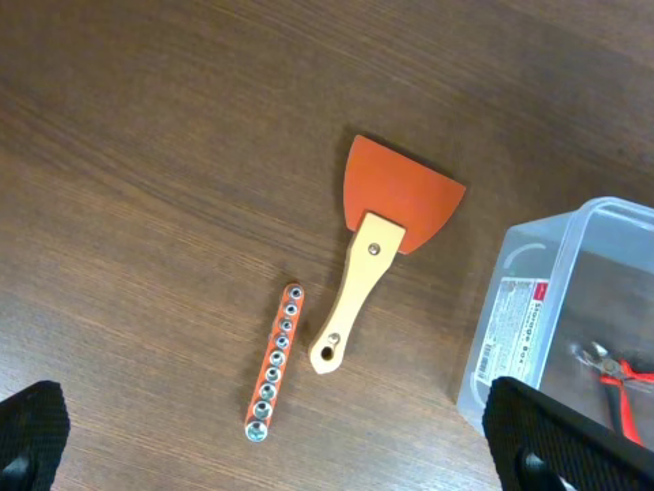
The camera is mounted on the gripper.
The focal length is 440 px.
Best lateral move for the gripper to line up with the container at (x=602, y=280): right.
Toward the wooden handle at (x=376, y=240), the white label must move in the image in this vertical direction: up.
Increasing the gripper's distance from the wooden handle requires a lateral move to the left.
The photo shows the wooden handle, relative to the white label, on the left.
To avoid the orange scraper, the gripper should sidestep left.
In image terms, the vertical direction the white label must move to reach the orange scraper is up.
